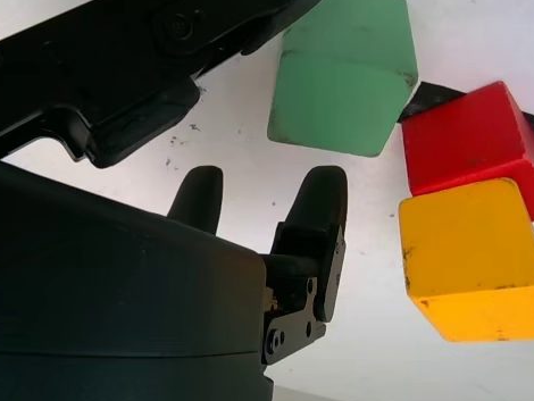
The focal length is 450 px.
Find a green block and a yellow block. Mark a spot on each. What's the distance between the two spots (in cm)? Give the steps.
Green block: at (349, 72), depth ≈ 15.8 cm
Yellow block: at (475, 268), depth ≈ 16.3 cm
Gap in the image plane ≈ 8.6 cm
Depth gap = 16.3 − 15.8 = 0.5 cm
Distance = √(gap in the image plane² + depth gap²) = √(8.6² + 0.5²) = 8.6 cm
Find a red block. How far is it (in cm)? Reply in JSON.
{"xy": [477, 138], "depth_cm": 19.0}
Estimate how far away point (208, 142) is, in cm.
27.0
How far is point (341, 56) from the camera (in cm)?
15.6
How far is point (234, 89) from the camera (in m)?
0.23
